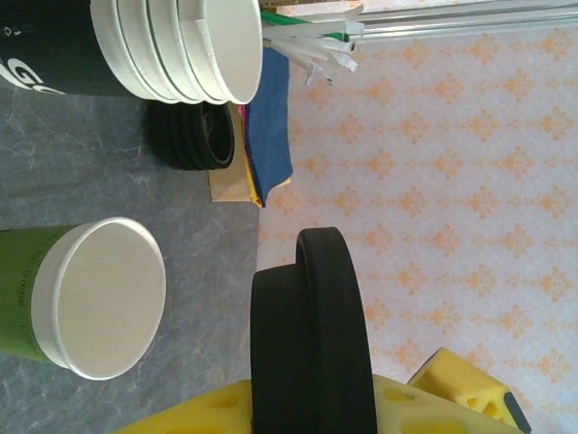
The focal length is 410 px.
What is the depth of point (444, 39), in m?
0.760
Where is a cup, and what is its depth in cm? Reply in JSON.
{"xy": [77, 291], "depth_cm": 20.1}
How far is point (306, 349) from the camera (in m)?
0.076
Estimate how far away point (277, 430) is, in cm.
6.9
